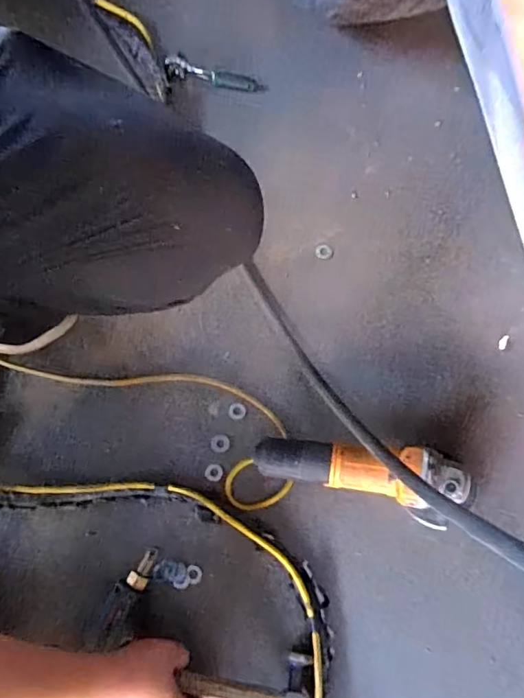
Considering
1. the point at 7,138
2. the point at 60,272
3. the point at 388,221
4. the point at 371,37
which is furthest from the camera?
the point at 371,37

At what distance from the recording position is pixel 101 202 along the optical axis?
41.7 cm

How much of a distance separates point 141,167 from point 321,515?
0.47 m

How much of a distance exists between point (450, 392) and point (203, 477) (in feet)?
1.21

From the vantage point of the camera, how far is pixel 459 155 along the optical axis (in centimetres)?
82.1

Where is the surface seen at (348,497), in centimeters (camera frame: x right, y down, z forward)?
(11.9, 20.6, 65.6)

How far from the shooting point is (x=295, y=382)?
2.275ft

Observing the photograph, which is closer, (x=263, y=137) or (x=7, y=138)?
(x=7, y=138)

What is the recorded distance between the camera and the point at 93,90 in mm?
430

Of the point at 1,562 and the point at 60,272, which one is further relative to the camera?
the point at 1,562

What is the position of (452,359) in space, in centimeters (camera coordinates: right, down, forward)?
(27.4, 1.8, 71.8)

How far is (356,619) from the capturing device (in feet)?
1.98

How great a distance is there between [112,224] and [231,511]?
1.301 ft

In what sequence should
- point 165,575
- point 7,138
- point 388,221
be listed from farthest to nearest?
point 388,221 → point 165,575 → point 7,138

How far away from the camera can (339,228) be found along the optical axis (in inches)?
30.78

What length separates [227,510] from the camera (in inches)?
24.93

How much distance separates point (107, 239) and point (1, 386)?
0.38 m

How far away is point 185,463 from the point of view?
659 millimetres

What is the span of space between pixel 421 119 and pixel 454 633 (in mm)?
768

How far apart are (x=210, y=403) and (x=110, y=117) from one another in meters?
0.39

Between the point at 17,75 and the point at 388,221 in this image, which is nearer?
the point at 17,75

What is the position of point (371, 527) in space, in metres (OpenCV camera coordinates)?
(0.146, 0.239, 0.633)

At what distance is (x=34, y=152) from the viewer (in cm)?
40.2
